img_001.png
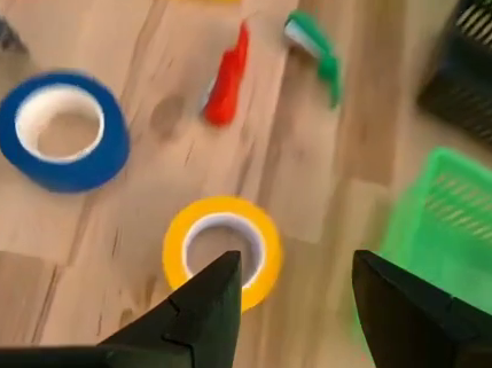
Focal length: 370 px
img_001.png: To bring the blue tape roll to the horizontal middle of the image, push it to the right.
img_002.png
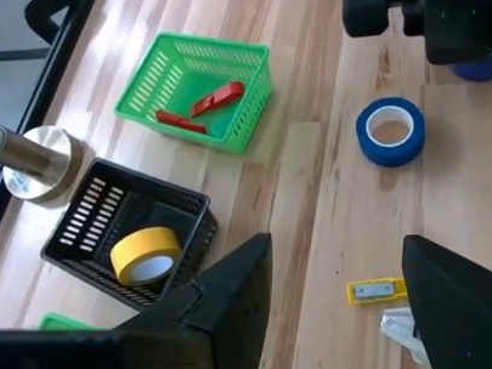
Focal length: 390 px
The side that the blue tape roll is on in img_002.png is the right.
